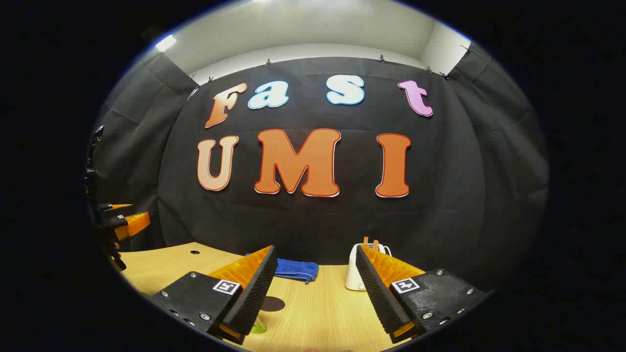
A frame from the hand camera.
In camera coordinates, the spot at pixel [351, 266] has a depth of 16in.
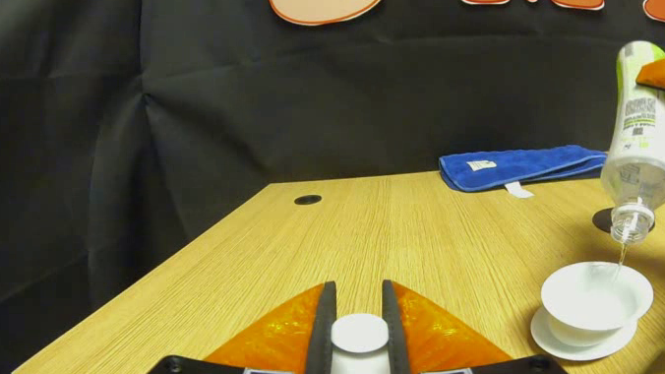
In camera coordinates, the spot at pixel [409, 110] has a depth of 25in.
